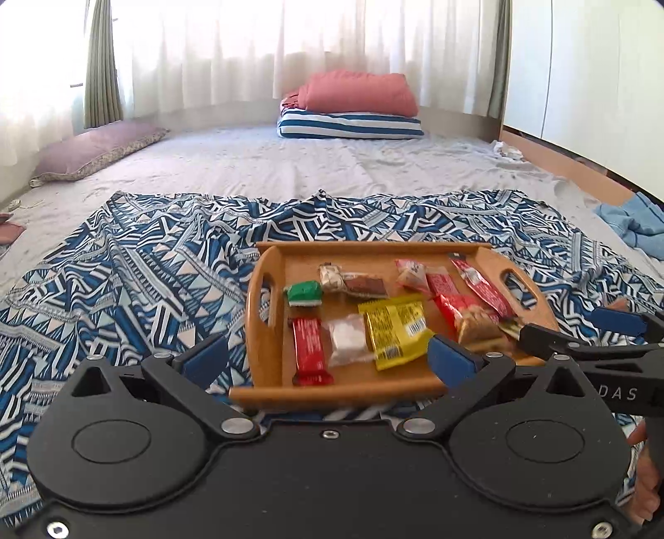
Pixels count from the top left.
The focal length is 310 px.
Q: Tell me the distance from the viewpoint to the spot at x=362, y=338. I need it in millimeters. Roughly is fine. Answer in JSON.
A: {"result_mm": 293}
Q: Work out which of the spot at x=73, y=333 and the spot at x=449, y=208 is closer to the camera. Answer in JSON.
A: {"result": "spot at x=73, y=333"}
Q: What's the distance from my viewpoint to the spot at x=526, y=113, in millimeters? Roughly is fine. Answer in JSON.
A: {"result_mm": 1215}
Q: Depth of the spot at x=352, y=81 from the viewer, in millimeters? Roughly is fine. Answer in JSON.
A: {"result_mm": 1241}
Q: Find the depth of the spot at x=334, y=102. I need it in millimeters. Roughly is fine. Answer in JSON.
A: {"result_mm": 1225}
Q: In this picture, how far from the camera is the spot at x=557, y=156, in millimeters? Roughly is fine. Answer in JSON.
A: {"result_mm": 1070}
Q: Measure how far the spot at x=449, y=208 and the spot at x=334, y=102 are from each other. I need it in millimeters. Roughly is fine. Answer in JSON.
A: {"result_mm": 854}
